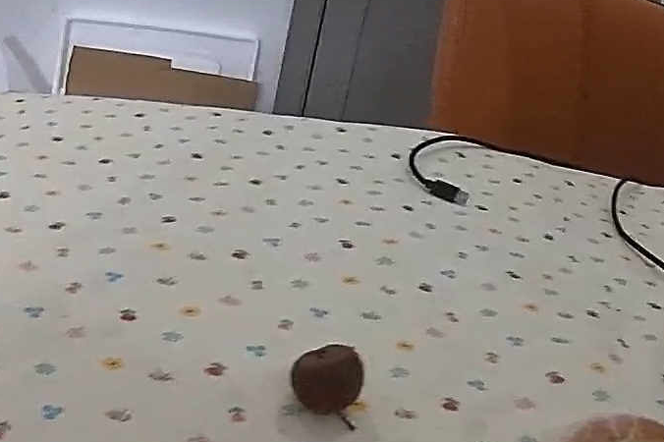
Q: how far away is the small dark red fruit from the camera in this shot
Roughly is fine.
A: The depth is 24 cm.
